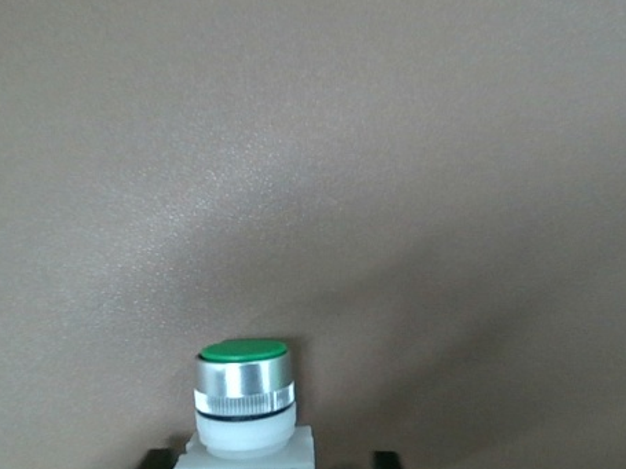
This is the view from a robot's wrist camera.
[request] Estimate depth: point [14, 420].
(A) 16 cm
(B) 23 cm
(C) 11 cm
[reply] A
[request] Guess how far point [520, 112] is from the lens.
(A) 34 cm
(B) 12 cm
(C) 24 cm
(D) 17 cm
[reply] D
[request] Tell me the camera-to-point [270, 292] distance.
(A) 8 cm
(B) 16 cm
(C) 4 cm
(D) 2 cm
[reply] B
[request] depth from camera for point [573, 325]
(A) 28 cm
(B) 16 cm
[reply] B
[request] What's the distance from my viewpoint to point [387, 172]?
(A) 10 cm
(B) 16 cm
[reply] B
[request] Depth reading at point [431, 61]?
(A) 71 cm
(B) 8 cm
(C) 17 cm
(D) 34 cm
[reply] C
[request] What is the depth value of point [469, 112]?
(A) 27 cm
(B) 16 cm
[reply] B
